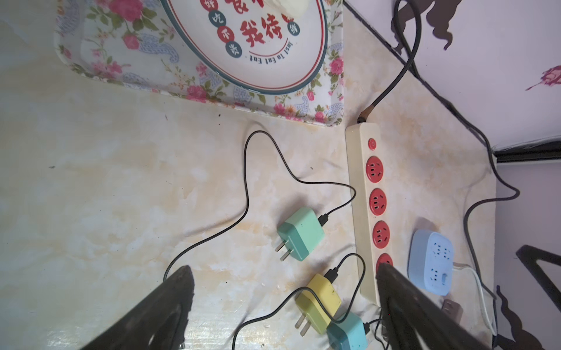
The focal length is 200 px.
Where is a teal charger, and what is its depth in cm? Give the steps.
Position in the image: (301, 231)
Endpoints: (285, 221), (311, 251)
Size in the image = √((311 - 285)² + (251 - 221)²) = 40 px
Physical size ≈ 4.5 cm
Depth = focal length × physical size / size in the image = 200 × 4.5 / 40 = 22.5 cm
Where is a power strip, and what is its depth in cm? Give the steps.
Position in the image: (365, 150)
Endpoints: (353, 215), (384, 212)
Size in the image = √((384 - 353)² + (215 - 212)²) = 31 px
Physical size ≈ 4.5 cm
Depth = focal length × physical size / size in the image = 200 × 4.5 / 31 = 29.0 cm
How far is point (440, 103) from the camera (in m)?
0.464
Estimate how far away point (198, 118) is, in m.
0.208
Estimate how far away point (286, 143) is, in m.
0.256
